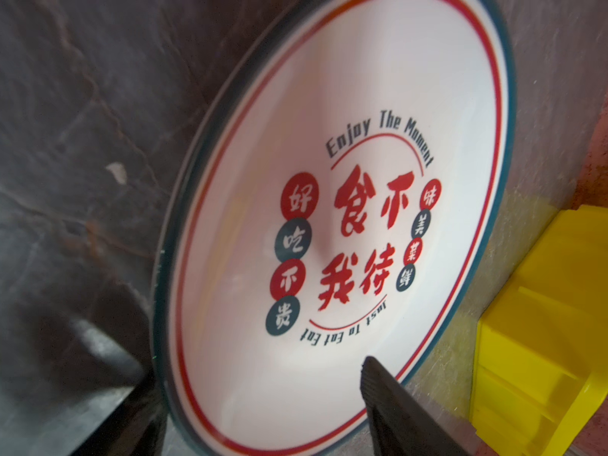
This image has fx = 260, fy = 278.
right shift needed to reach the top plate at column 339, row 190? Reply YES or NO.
YES
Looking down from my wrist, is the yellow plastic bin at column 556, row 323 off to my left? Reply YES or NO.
NO
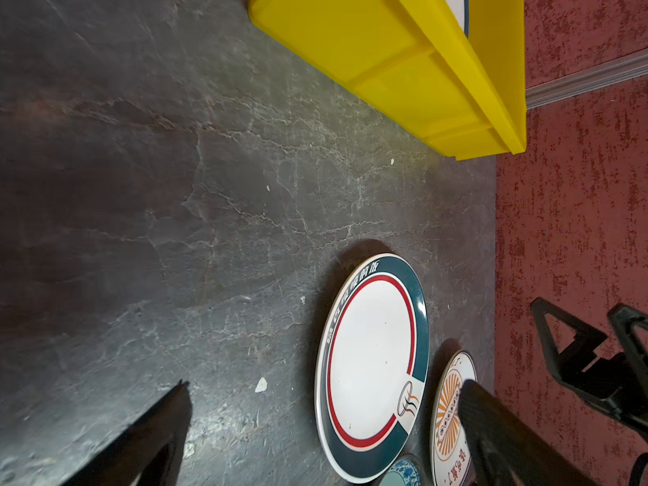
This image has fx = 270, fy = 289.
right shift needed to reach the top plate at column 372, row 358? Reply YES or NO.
YES
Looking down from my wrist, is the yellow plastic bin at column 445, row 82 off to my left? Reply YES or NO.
NO
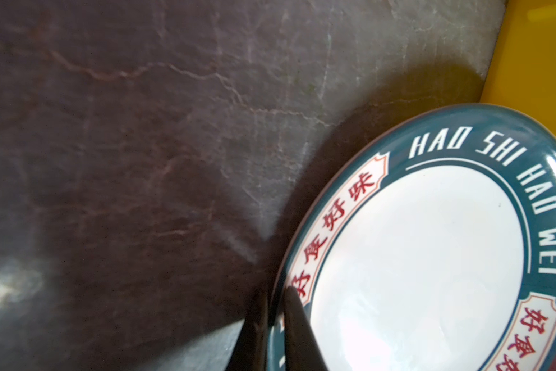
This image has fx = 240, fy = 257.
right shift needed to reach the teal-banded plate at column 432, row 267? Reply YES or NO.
YES
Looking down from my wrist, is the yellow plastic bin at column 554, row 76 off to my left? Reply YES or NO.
NO
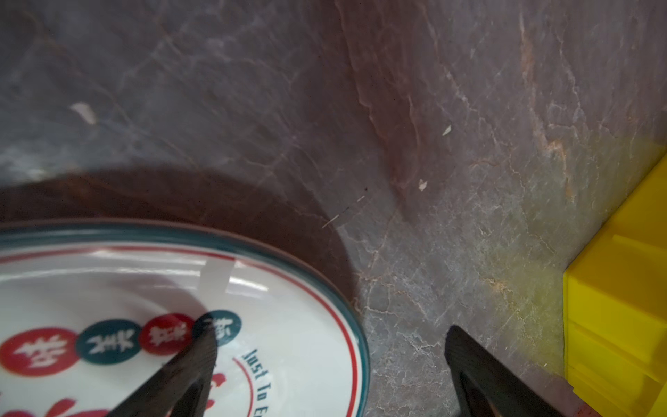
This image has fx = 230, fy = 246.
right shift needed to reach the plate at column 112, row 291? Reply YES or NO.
NO
